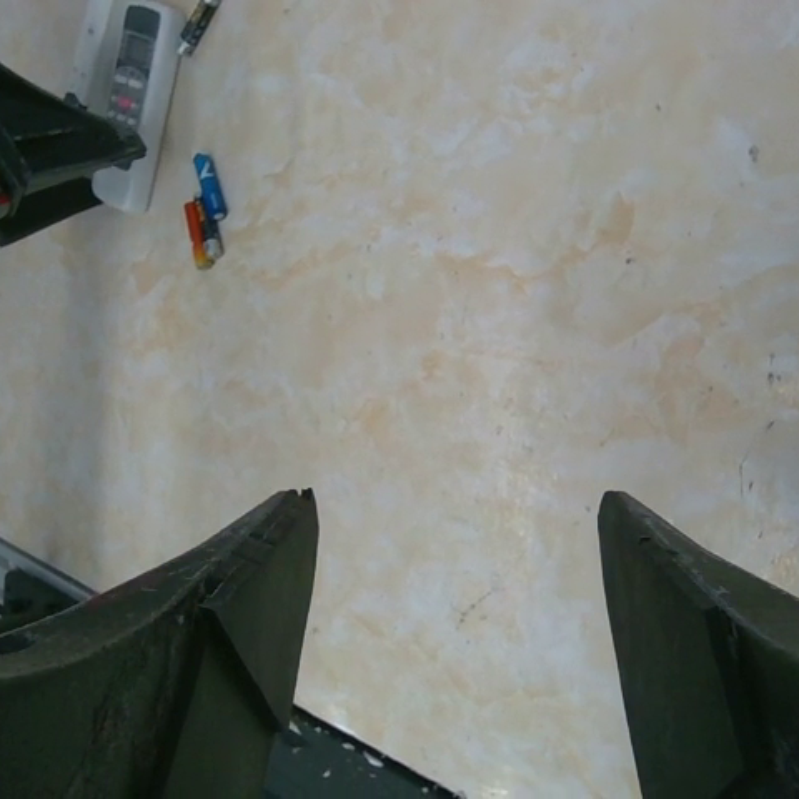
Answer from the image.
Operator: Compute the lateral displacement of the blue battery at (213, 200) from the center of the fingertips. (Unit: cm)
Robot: 15.3 cm left.
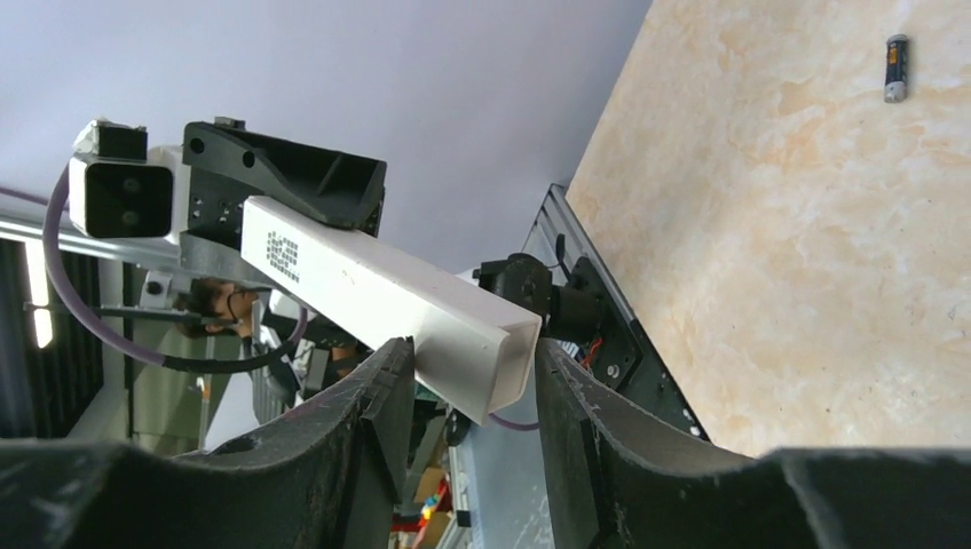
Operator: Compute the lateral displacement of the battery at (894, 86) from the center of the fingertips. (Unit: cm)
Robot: 25.6 cm right.
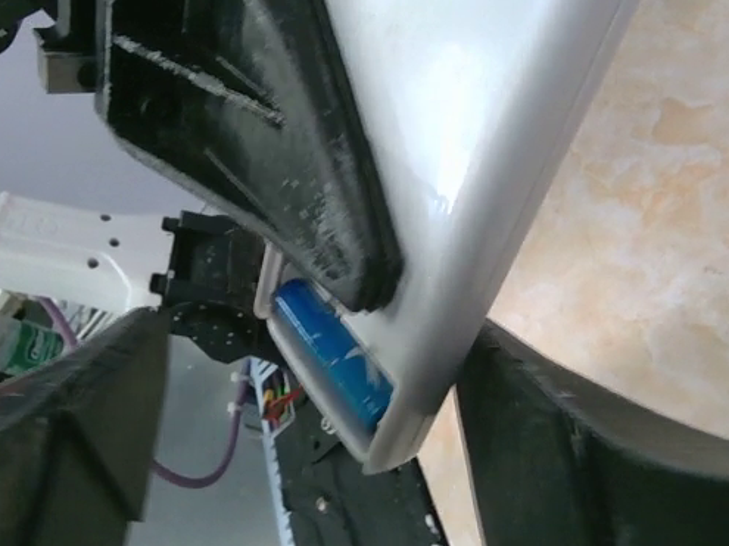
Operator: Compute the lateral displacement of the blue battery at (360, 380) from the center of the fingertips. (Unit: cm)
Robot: 1.1 cm right.
